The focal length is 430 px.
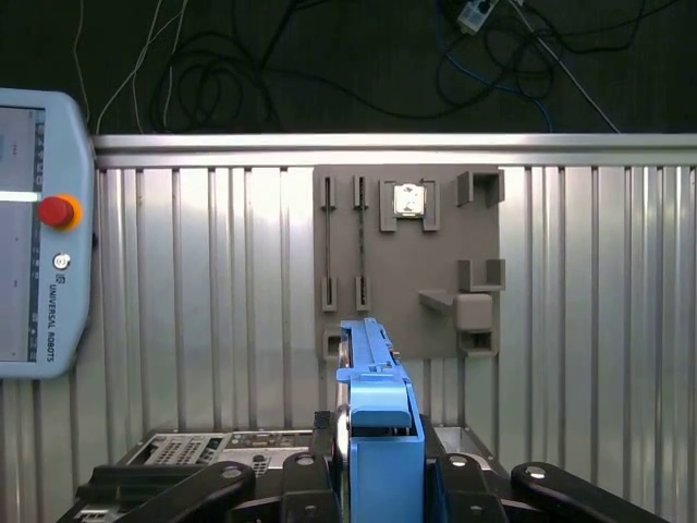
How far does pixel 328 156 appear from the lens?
48.2 centimetres

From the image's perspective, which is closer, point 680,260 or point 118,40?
point 680,260

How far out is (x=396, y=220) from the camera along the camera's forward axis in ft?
1.570

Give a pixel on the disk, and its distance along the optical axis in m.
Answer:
(376, 376), 0.131 m

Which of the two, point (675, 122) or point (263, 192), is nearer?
point (263, 192)

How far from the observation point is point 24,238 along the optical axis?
1.444 feet

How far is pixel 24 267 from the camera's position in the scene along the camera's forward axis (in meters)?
0.441

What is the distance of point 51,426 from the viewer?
47.7 centimetres

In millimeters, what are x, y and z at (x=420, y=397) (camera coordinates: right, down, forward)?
(83, 150, 493)

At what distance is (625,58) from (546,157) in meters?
1.185

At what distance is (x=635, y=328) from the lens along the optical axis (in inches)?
19.70

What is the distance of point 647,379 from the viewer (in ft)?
1.648

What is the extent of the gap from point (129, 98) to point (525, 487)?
1494 millimetres

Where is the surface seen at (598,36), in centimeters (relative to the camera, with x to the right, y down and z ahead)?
(78.2, -71.9, 133.2)

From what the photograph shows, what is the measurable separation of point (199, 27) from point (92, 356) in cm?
117.1

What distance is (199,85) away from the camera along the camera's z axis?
1298mm

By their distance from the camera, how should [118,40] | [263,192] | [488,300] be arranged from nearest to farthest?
[488,300] → [263,192] → [118,40]

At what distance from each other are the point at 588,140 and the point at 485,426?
0.352 metres
